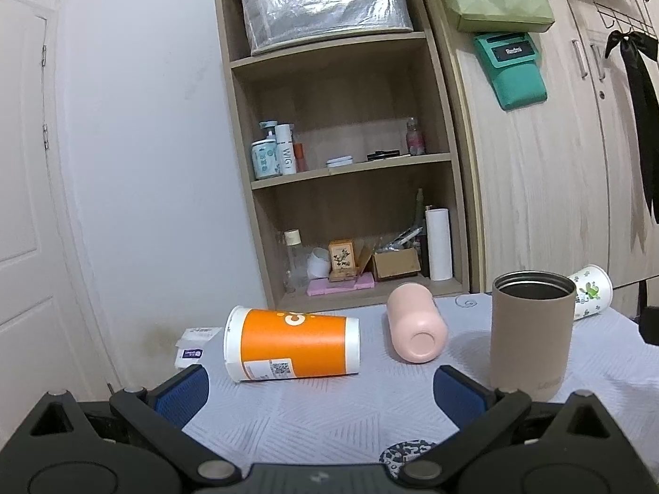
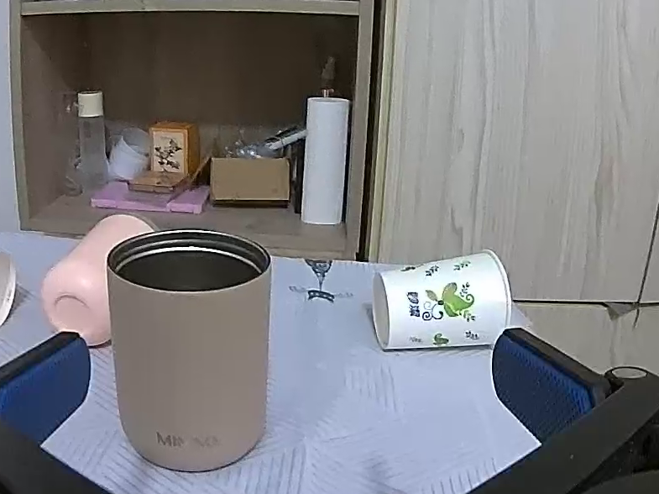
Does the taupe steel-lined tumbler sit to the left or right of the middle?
Left.
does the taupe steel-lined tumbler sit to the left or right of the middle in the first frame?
Right.
